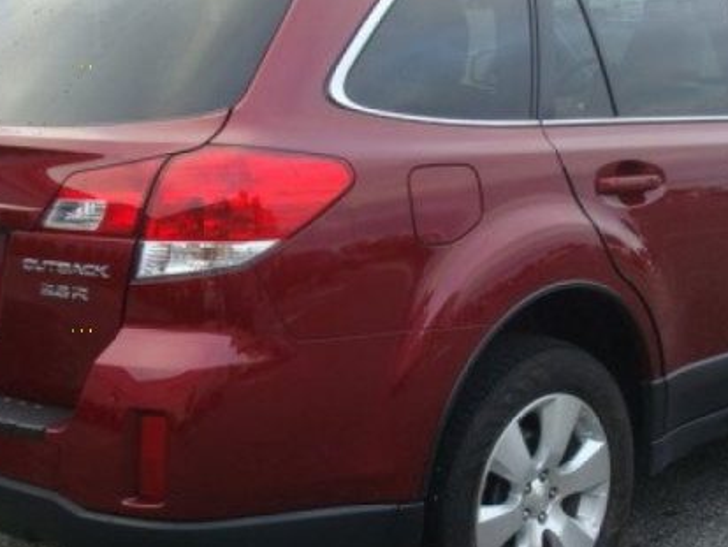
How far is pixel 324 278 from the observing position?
308 cm

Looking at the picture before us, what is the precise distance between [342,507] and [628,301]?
96 centimetres

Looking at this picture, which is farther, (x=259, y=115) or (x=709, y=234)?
(x=709, y=234)

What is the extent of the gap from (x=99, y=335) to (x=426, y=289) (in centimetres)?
68

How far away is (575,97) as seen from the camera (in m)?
3.78

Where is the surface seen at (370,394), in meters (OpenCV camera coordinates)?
(0.01, 0.25, 3.18)

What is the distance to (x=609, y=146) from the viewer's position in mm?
3751

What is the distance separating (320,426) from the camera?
10.3 ft

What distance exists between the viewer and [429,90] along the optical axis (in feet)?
11.3

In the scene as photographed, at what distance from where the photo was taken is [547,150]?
3580 mm

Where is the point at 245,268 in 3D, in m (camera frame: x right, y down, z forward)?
(-0.23, -0.01, 3.01)

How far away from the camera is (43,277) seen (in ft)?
10.3

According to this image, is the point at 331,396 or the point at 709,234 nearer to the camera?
the point at 331,396

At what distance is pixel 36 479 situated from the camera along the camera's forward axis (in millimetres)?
3153

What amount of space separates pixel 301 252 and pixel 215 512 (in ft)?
1.78

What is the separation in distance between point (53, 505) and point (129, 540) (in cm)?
18

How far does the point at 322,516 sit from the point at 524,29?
132cm

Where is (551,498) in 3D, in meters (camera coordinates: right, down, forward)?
(0.44, 0.53, 3.61)

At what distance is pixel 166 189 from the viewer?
119 inches

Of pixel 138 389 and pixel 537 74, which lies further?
pixel 537 74

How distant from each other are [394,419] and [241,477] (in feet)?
1.17
